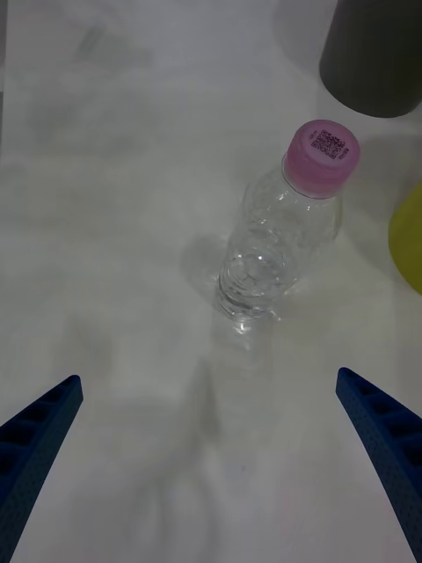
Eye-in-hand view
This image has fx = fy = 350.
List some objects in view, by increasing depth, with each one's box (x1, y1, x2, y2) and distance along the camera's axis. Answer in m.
1. clear plastic bottle: [217, 121, 360, 316]; 0.183 m
2. dark gray cup: [320, 0, 422, 117]; 0.405 m

